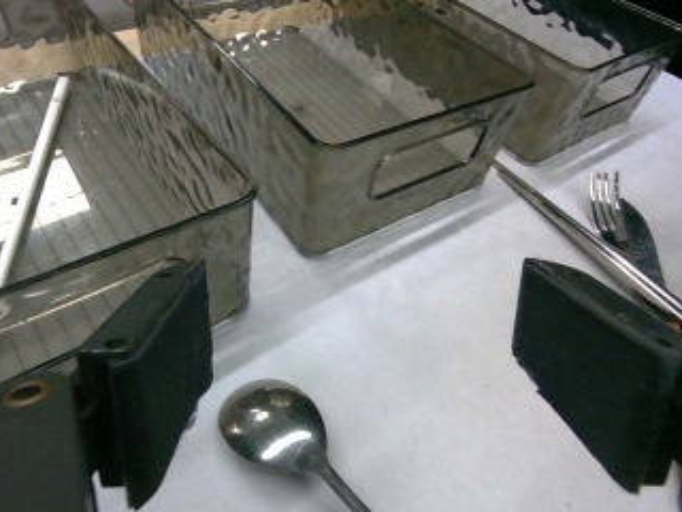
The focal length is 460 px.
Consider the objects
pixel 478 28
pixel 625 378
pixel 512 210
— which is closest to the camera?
pixel 625 378

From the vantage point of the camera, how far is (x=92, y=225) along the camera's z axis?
248 mm

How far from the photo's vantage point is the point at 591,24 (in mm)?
413

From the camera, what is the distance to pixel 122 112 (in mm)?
281

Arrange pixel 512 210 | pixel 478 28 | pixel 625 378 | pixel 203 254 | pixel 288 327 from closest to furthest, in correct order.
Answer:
pixel 625 378
pixel 203 254
pixel 288 327
pixel 512 210
pixel 478 28

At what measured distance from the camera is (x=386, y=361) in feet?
0.731

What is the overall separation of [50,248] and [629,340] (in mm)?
254

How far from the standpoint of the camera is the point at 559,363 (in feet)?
0.287

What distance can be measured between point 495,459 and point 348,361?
0.076 meters

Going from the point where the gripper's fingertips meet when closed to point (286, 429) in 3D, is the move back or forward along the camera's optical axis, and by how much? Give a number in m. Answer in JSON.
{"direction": "forward", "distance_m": 0.069}

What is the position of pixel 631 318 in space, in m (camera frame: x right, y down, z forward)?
(0.047, 0.010, 0.075)

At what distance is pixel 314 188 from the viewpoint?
220mm

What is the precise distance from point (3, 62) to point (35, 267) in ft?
0.603

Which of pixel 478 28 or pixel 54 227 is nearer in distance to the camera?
pixel 54 227

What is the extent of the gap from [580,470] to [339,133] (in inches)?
9.86

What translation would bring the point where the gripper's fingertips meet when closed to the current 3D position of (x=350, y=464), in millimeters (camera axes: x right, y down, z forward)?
(-3, 77, 75)

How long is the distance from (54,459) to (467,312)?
0.222m

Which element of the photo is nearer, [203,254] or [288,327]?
[203,254]

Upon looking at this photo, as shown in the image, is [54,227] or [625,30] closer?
[54,227]

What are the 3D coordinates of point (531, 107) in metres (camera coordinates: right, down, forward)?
(0.132, -0.103, 0.324)

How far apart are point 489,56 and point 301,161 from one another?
15.1cm

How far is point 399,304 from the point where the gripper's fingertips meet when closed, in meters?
0.136

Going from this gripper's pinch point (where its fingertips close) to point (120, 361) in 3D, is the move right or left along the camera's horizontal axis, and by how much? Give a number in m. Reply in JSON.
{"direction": "left", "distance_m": 0.037}

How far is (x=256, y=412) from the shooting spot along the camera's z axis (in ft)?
0.613

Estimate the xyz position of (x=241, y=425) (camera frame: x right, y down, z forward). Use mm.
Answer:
(-40, 68, 183)

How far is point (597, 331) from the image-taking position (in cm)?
7.8

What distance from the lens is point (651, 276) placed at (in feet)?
0.904
